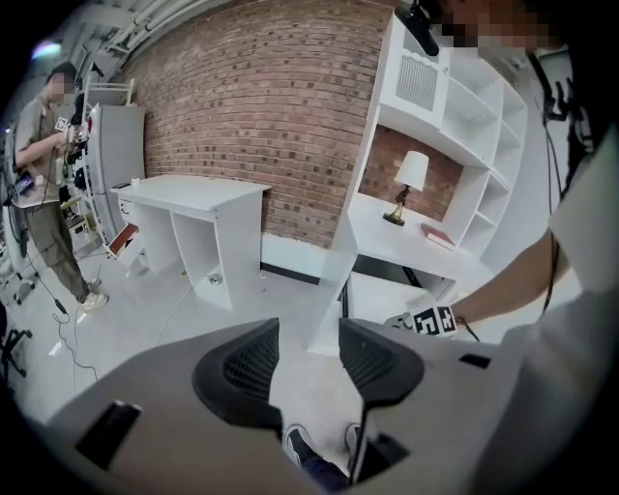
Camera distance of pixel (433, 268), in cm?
Estimated at 38.5 cm.
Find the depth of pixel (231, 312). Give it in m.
0.904 m, roughly.
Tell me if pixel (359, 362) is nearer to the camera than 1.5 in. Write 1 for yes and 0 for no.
0
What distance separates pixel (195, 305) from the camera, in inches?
Its depth is about 33.8 in.
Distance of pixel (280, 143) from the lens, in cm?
About 83.7 cm from the camera.
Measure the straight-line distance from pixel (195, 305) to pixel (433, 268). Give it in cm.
Just about 134.8 cm.
